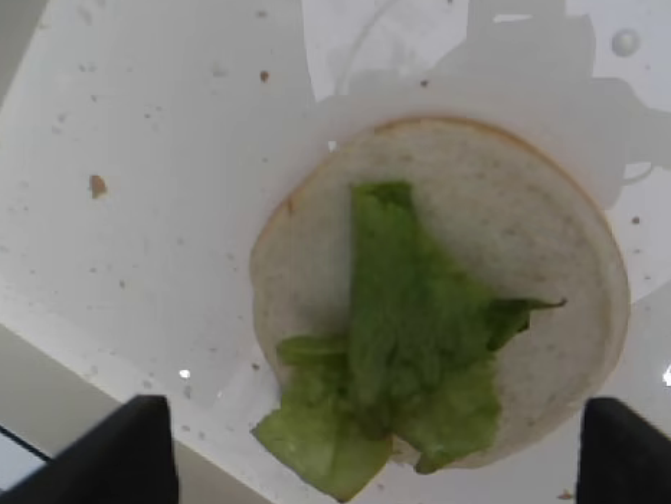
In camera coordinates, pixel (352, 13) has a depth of 16.5 centimeters.
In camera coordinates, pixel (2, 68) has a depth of 18.8 centimeters.
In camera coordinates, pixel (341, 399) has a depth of 17.8 centimeters.
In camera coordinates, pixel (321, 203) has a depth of 17.1 centimeters.
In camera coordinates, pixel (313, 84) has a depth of 17.4 centimeters.
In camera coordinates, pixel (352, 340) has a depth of 16.8 centimeters.
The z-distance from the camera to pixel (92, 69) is 18.6 centimeters.
